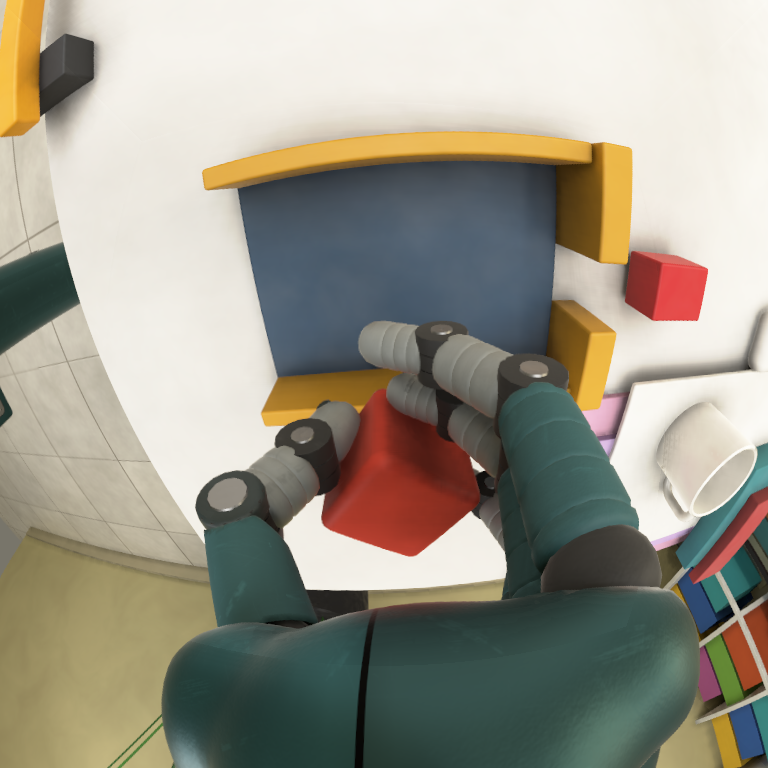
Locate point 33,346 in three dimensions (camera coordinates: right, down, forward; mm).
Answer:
(-1586, -170, 1064)

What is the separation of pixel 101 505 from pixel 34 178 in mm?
1793

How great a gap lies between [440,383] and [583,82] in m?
0.229

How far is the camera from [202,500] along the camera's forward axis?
0.094 metres

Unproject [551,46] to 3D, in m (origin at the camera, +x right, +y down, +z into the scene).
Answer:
(0.106, -0.213, 0.136)

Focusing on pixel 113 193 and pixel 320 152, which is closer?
pixel 320 152

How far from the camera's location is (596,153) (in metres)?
0.132

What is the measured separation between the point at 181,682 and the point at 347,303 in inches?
8.55

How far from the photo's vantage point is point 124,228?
19.7 cm

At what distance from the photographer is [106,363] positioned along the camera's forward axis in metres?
0.255

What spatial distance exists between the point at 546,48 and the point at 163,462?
1.552ft

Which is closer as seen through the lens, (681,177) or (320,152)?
(320,152)

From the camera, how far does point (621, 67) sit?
135mm

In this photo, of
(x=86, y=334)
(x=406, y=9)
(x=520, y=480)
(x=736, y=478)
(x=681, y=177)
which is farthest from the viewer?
(x=86, y=334)

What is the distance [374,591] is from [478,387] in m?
1.978

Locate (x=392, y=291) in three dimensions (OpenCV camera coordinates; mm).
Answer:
(5, -59, 223)

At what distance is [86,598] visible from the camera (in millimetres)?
1541

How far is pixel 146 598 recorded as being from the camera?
64.41 inches

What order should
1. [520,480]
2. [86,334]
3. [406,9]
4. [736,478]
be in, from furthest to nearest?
[86,334]
[736,478]
[406,9]
[520,480]

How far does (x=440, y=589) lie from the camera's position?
170.9cm

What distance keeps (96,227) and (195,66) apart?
140 millimetres

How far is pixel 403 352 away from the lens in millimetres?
108

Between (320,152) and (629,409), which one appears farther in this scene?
(629,409)
